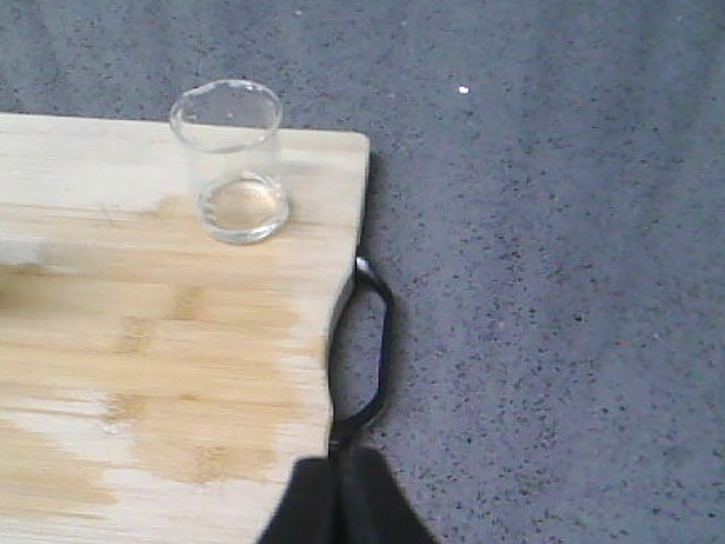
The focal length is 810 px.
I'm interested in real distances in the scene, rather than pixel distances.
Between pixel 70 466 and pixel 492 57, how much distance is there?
1.154 ft

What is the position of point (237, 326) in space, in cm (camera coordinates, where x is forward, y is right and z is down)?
(35.0, -5.4, 2.3)

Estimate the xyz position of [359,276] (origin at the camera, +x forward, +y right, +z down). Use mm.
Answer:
(382, -2, 2)

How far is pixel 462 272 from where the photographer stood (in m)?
0.394

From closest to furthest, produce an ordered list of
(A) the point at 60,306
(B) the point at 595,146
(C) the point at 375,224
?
(A) the point at 60,306, (C) the point at 375,224, (B) the point at 595,146

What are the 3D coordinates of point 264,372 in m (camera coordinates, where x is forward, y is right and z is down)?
(0.333, -0.040, 0.041)

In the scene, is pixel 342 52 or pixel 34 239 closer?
pixel 34 239

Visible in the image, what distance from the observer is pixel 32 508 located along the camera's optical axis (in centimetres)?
29.4

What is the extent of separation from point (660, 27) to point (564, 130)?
130 mm

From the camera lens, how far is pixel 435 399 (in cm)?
34.5

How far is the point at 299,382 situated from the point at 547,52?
0.299 m

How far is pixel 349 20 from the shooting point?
1.798 ft

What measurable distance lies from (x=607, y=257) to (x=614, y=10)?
22.8cm

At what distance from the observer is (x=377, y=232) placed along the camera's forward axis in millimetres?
413

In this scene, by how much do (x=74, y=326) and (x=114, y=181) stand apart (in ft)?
0.310

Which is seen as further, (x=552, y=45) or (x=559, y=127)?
(x=552, y=45)

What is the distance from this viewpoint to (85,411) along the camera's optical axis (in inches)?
12.65

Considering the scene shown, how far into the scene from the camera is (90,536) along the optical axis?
28.6 centimetres

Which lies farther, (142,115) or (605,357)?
(142,115)

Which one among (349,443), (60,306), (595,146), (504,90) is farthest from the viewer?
(504,90)

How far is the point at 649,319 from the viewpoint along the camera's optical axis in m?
0.374

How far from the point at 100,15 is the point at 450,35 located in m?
0.235

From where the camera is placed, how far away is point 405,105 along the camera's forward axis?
1.592ft
